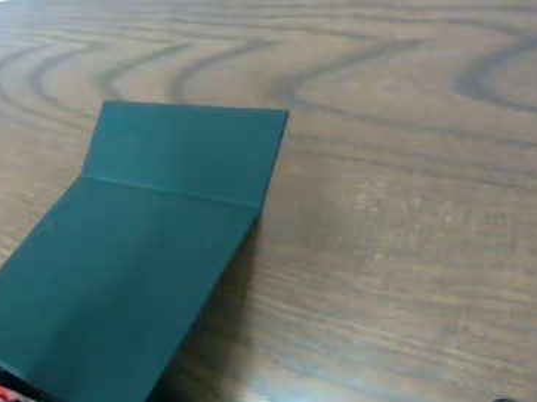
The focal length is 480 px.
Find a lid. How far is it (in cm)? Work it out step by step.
Location: (77, 318)
Edges: (34, 384), (204, 107)
Apparent size = √((204 − 34)² + (384 − 107)²) = 325 px
True size ≈ 25.4 cm
Depth = focal length × true size / apparent size = 480 × 25.4 / 325 = 37.5 cm
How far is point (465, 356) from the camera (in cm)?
27.8
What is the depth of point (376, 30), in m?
0.35
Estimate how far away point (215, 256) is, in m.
0.35
